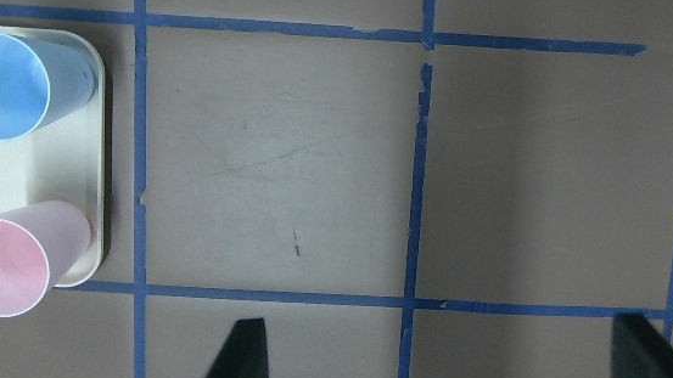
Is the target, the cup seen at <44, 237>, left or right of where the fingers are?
left
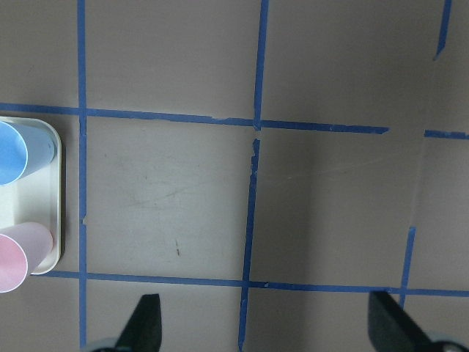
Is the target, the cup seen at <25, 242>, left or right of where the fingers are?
left
